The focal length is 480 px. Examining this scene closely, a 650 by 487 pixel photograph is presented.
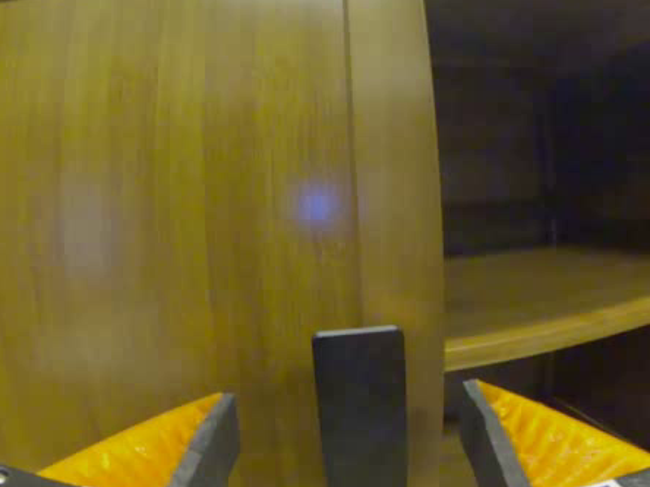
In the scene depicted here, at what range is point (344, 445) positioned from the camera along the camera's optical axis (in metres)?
0.070

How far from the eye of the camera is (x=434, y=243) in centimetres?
7.0

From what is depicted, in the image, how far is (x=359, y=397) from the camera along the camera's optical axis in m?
0.069

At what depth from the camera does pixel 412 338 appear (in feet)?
0.239

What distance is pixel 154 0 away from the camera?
0.056m

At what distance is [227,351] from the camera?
0.227 feet

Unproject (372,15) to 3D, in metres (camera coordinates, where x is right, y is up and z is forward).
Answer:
(0.007, 0.038, 0.061)

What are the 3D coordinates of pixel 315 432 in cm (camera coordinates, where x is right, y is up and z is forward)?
(-0.2, -3.7, 7.4)

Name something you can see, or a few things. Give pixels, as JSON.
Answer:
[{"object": "inner shelf", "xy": [580, 301]}]

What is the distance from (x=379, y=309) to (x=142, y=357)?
0.038 meters

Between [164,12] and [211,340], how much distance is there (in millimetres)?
55

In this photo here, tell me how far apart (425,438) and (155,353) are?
0.049 metres

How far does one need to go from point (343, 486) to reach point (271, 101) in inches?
2.84

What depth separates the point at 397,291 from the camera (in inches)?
2.79

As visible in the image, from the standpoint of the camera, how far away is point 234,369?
0.070 metres
